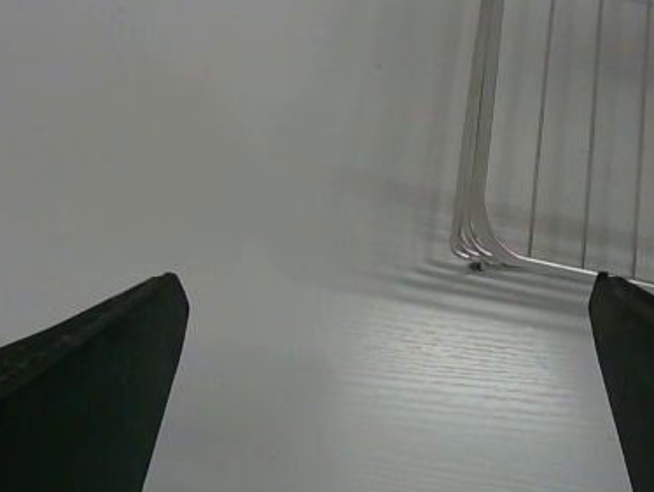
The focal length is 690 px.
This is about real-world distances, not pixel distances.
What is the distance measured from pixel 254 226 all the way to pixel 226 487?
0.405 ft

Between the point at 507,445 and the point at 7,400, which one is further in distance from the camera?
the point at 507,445

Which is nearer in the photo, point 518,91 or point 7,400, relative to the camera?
point 7,400

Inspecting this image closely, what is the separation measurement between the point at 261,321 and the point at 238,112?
0.11 metres

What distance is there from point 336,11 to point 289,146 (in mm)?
85

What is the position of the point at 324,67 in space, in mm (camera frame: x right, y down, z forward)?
(-1, -98, 373)

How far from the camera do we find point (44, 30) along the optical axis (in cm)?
36.4

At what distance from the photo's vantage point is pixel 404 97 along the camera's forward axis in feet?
1.23

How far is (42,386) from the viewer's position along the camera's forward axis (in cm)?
10.0

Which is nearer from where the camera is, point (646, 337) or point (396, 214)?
point (646, 337)

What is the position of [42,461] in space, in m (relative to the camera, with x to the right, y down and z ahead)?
(-0.038, 0.029, 0.101)

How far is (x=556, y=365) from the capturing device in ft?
1.16

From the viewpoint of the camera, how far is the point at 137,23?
36.8 cm

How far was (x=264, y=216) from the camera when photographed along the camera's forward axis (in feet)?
1.17

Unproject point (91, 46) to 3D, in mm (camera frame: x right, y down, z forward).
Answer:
(-120, -103, 364)

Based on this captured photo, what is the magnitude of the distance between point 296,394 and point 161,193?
4.71 inches

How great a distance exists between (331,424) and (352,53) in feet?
0.65

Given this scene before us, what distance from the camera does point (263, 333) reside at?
344 mm

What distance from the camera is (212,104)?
0.36 metres

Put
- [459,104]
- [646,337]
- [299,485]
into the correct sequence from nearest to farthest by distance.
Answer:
[646,337] < [299,485] < [459,104]

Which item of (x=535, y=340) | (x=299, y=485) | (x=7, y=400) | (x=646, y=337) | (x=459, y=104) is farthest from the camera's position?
(x=459, y=104)

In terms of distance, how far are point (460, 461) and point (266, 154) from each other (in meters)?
0.18

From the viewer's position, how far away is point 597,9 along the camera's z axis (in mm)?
398
